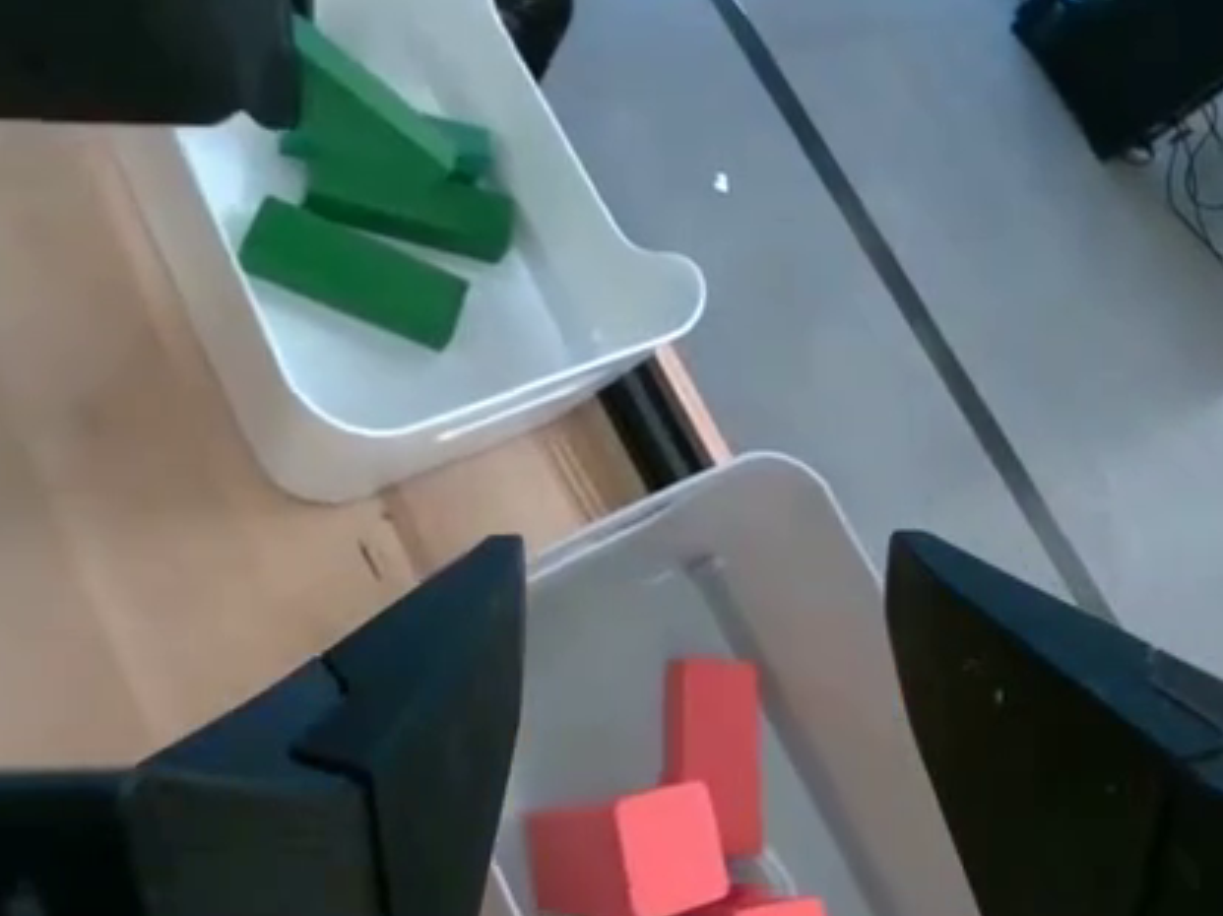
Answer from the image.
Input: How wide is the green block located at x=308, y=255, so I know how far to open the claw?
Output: ~1.1 in
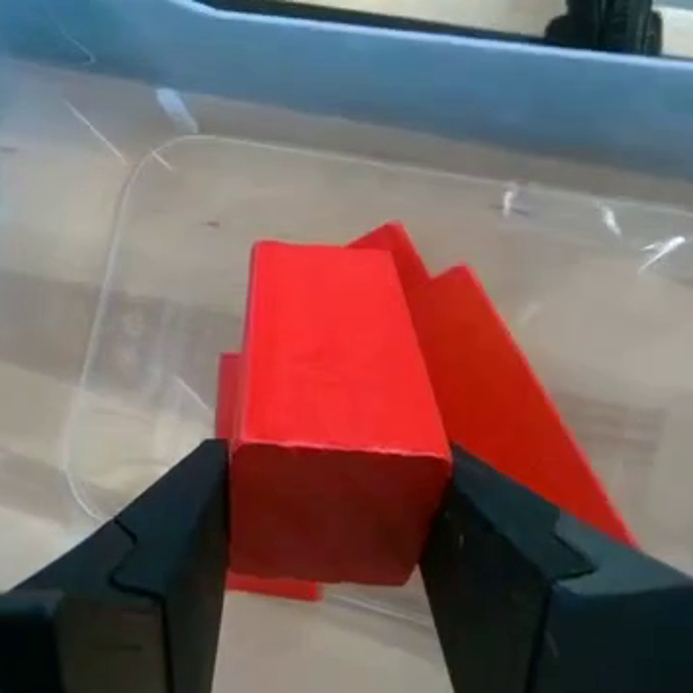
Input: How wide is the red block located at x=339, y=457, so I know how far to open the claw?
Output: ~1.1 in
